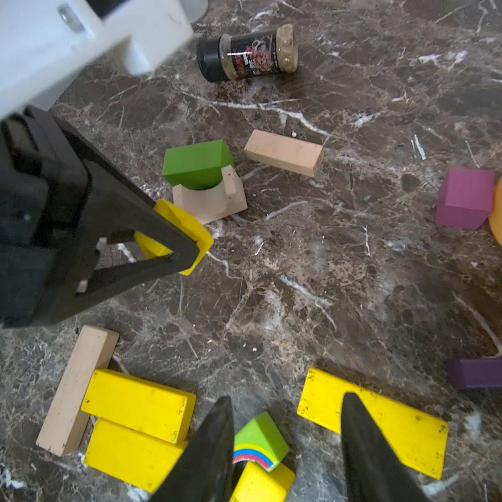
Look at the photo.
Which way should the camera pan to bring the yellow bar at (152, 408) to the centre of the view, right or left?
left

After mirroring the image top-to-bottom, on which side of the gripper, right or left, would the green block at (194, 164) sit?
left

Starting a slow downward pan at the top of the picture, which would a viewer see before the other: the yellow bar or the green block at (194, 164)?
the green block

